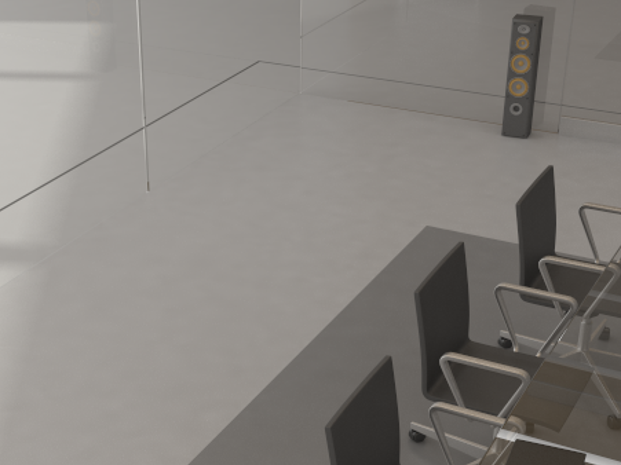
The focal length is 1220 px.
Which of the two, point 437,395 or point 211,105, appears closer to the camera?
point 437,395

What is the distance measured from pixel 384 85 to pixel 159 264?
259 centimetres

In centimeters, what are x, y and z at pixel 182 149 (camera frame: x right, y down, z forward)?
(-73, -47, 694)

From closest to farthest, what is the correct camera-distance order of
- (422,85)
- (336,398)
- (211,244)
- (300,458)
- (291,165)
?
(300,458) → (336,398) → (211,244) → (291,165) → (422,85)

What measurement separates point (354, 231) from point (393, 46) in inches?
76.4

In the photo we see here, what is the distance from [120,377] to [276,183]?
214 cm

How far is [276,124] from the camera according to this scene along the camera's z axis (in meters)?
7.67

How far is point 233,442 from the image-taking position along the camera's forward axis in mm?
4536

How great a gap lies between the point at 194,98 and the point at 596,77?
2.31 m

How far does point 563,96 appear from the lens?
7417mm

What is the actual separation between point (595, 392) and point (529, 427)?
280 millimetres

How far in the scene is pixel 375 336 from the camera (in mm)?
5279

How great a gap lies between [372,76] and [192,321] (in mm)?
3031

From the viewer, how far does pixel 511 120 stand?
743cm

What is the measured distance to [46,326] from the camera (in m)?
5.31

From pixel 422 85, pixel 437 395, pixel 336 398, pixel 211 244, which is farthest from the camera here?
pixel 422 85

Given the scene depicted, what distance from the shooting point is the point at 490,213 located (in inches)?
255

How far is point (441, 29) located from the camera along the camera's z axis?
760 centimetres

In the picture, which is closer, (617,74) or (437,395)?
(437,395)

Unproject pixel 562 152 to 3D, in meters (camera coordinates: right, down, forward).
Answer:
(1.44, -0.46, 7.26)

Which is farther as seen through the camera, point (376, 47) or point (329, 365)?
point (376, 47)

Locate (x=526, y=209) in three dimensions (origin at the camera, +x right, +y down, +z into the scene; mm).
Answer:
(794, -81, 4655)

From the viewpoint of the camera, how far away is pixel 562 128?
7483mm
